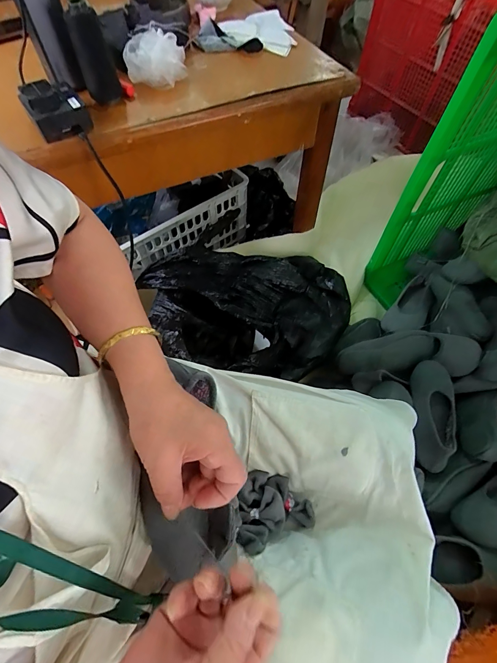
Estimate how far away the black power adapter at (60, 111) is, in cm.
44.5
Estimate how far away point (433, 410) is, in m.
0.655
